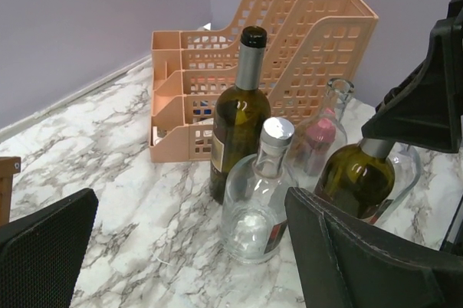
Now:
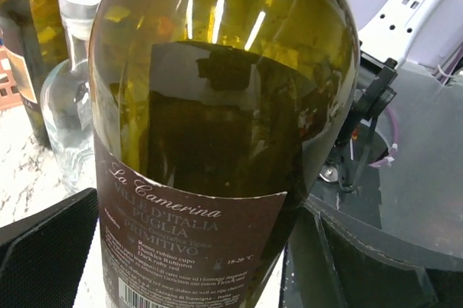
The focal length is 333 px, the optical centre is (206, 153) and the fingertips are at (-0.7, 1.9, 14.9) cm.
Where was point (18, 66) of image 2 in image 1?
[218, 147]
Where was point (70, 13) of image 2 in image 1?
[267, 140]
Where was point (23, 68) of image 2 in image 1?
[221, 150]
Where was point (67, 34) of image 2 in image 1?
[260, 148]
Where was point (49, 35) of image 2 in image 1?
[242, 135]
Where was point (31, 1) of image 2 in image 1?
[239, 111]
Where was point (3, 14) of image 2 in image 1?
[220, 114]
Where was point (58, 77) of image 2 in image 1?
[243, 167]
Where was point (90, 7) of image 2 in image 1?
[281, 140]
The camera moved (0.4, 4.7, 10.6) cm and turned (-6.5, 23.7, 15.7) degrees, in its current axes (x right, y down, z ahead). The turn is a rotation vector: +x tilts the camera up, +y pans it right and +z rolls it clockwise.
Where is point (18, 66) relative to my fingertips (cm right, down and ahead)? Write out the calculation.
Same point in image 1: (218, 147)
Lens distortion: small
Without the rotation = (218, 147) rotated by (6.5, -23.7, -15.7) degrees = (67, 124)
Parallax in y = 124 - 66 = 58 px
Pixels from centre = 124 - 153 = -29 px
Depth = (focal length * move down - pixels from centre * move ahead) / parallax = (333 * 4.7 - (-29) * 10.6) / 58 = (1565.1 - (-307.4)) / 58 = 1872.5 / 58 = 32.3 cm
Right of the camera ~ -18.3 cm
Down from the camera ~ -8.6 cm
Offset = (right, down, depth) - fingertips = (-18.3, -8.6, 32.3) - (-0.7, 1.9, 14.9) = (-17.6, -10.5, 17.4) cm
If I closed now, would that point be between the fingertips? no
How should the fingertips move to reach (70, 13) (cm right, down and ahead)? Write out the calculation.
Same point in image 1: (267, 140)
Lens distortion: small
Without the rotation = (267, 140) rotated by (6.5, -23.7, -15.7) degrees = (117, 104)
Parallax in y = 104 - 13 = 91 px
Pixels from centre = 104 - 153 = -49 px
Depth = (focal length * move down - pixels from centre * move ahead) / parallax = (333 * 4.7 - (-49) * 10.6) / 91 = (1565.1 - (-519.4)) / 91 = 2084.5 / 91 = 22.9 cm
Right of the camera ~ -9.5 cm
Down from the camera ~ -9.8 cm
Offset = (right, down, depth) - fingertips = (-9.5, -9.8, 22.9) - (-0.7, 1.9, 14.9) = (-8.8, -11.7, 8.0) cm
If I closed now, would that point be between the fingertips? no
